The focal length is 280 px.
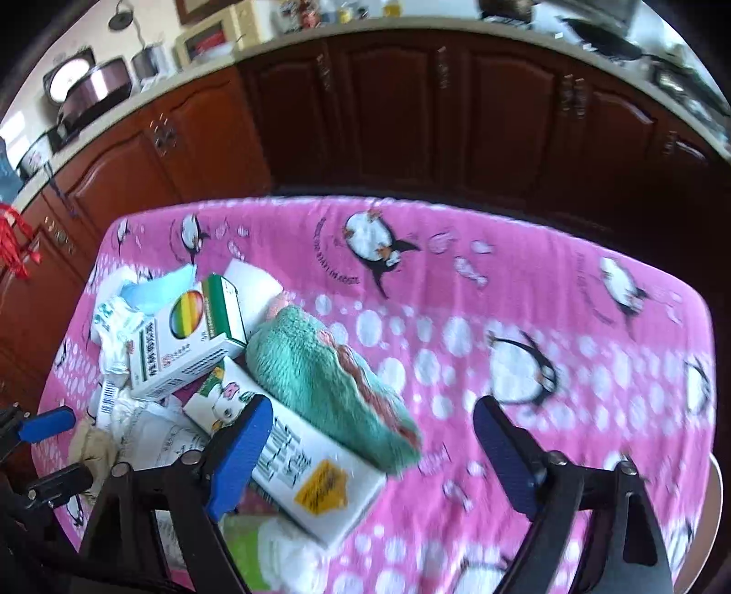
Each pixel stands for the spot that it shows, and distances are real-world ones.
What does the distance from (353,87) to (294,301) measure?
3.097ft

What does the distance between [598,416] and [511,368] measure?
7.8cm

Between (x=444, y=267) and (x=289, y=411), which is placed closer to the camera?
(x=289, y=411)

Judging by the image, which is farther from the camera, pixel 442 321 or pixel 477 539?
pixel 442 321

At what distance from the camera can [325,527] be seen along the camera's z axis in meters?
0.11

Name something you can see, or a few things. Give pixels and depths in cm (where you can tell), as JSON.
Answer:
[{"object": "green towel", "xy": [325, 379], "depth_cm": 13.4}, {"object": "milk carton", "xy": [293, 453], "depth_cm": 12.6}, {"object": "rice cooker", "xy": [87, 87]}, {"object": "round stool", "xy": [713, 512]}]

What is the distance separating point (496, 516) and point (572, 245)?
0.619 feet

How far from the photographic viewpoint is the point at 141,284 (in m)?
0.20

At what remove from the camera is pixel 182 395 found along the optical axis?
0.602 ft

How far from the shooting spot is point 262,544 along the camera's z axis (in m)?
0.11

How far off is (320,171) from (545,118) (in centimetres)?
92.2

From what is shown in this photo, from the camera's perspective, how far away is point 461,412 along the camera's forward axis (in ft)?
0.53

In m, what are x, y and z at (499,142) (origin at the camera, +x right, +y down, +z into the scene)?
(0.448, -0.621, 0.740)

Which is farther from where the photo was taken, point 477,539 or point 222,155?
point 222,155

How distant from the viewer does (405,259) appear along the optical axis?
0.19 m

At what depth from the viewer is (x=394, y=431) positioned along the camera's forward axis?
0.397 ft

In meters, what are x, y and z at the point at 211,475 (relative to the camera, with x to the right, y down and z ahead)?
(-0.044, 0.043, 0.062)

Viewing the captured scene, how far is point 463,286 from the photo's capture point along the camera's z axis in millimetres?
179
